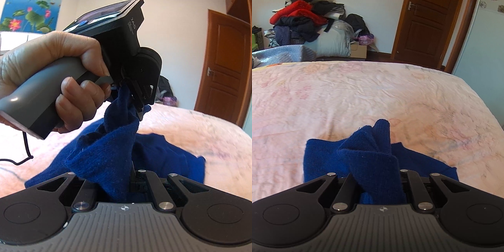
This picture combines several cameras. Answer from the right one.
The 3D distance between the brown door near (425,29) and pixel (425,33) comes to 7 centimeters.
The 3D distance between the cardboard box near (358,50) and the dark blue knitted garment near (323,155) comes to 181 centimeters.
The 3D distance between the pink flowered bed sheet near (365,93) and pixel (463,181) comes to 33 centimeters.
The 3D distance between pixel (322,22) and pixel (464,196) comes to 189 centimeters.
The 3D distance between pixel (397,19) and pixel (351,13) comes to 68 centimeters.
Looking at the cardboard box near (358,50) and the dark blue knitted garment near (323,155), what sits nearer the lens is the dark blue knitted garment.
